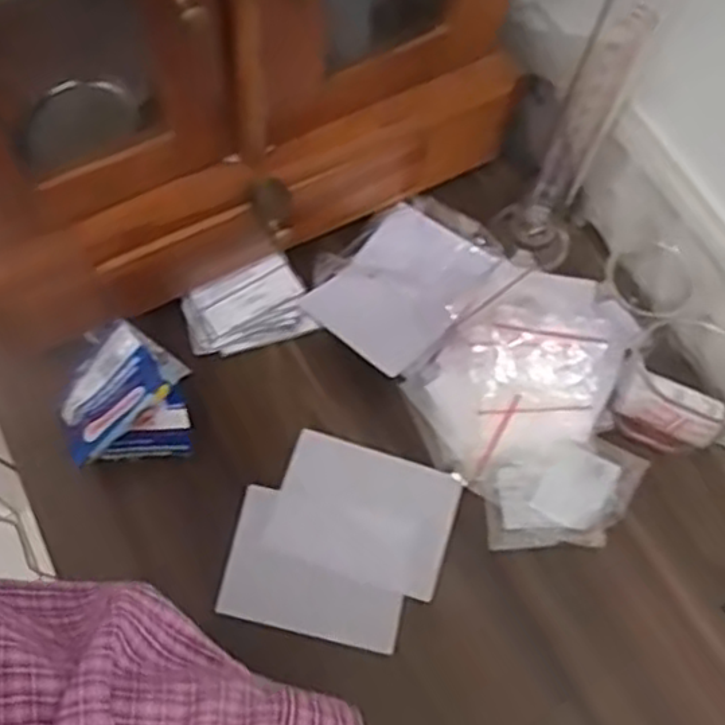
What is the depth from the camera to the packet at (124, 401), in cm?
55.5
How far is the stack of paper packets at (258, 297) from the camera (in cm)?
60.3
